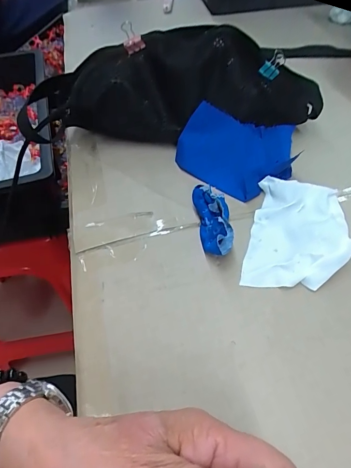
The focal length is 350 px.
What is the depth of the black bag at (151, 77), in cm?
38.8
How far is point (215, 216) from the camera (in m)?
0.292
